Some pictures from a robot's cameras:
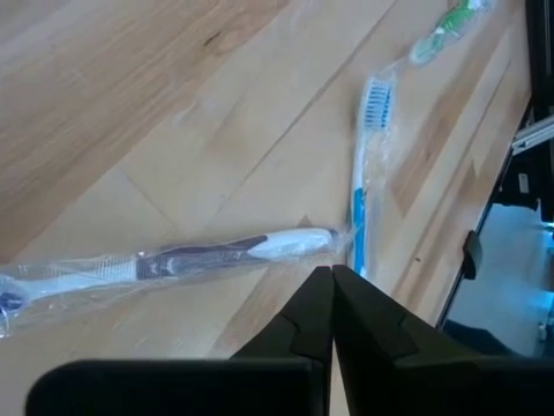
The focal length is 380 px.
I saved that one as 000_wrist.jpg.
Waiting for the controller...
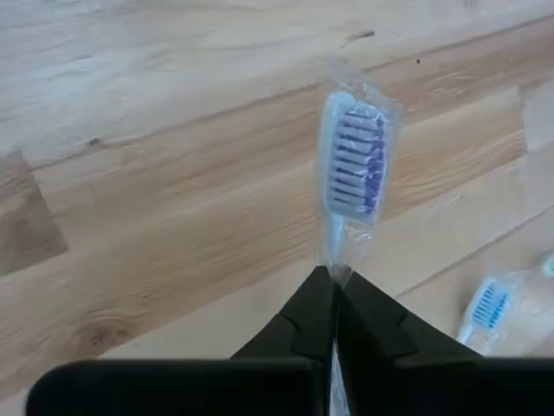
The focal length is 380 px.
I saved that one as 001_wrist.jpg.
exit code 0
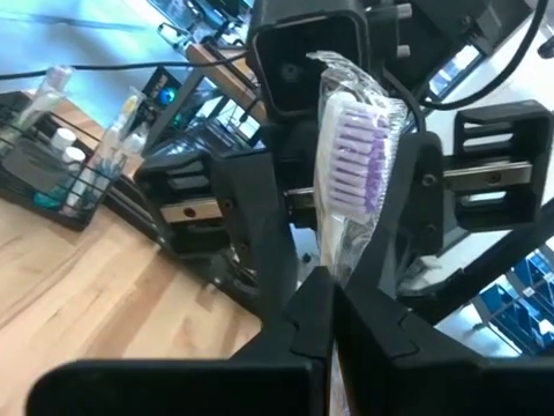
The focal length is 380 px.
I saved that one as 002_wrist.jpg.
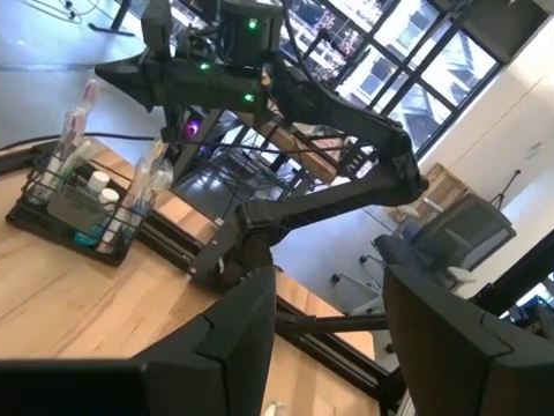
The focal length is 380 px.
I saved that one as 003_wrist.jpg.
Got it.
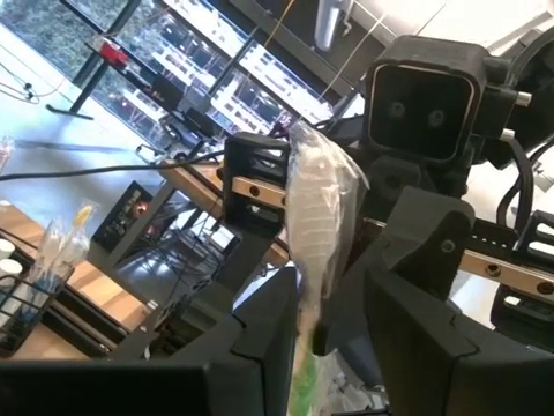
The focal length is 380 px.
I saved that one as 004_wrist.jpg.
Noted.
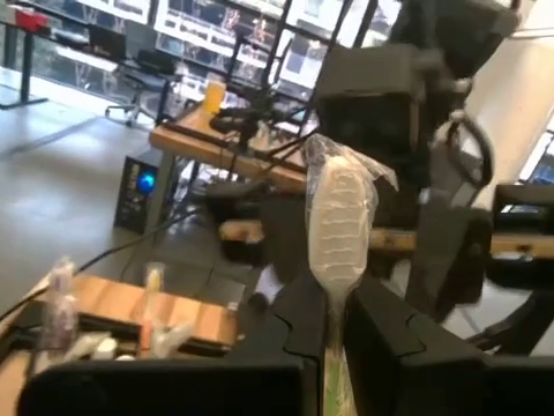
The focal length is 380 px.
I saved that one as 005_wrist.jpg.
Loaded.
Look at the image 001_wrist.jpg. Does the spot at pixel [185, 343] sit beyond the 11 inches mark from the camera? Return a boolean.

False

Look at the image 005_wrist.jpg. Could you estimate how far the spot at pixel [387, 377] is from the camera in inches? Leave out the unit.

2.4

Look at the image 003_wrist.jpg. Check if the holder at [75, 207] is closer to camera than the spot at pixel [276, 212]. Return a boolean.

True

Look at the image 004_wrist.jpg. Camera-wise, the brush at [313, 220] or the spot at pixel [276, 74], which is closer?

brush at [313, 220]

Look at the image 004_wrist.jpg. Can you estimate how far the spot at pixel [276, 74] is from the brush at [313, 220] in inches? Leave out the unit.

166.8

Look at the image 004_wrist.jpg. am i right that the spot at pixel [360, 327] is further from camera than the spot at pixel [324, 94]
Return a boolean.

False

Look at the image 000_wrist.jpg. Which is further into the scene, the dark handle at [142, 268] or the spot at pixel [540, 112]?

spot at pixel [540, 112]

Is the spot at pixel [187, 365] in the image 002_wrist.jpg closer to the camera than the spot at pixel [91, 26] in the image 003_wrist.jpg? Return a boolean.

True

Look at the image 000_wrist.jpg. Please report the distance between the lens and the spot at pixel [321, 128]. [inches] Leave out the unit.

8.0

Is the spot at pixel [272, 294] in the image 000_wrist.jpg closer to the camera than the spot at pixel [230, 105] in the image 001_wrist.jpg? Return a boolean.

False

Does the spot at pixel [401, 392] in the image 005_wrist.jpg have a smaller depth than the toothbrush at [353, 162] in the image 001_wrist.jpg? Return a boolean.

True

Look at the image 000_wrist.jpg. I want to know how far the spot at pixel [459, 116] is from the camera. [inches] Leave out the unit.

13.3

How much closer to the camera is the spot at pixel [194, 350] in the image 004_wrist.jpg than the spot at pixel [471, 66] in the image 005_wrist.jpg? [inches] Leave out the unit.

5.8

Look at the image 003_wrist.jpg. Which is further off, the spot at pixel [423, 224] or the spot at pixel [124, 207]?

spot at pixel [423, 224]

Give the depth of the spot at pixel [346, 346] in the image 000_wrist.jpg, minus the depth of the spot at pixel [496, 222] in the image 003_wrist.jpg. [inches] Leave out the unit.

-98.2

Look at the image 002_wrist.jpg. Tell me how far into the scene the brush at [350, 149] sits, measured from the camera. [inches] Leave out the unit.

3.9

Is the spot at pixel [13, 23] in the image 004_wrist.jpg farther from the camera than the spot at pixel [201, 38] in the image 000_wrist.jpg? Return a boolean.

True

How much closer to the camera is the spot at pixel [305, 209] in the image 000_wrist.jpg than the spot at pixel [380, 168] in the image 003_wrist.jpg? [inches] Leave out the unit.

15.7

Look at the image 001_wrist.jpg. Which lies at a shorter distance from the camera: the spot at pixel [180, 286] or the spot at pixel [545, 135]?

spot at pixel [180, 286]

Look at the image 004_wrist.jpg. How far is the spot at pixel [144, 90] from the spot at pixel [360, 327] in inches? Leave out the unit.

176.2

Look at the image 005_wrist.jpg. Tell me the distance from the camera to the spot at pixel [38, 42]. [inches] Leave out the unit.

159.3

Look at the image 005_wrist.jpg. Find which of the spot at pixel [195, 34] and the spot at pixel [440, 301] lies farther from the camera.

spot at pixel [195, 34]

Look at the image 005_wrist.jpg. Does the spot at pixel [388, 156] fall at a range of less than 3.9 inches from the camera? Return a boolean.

False

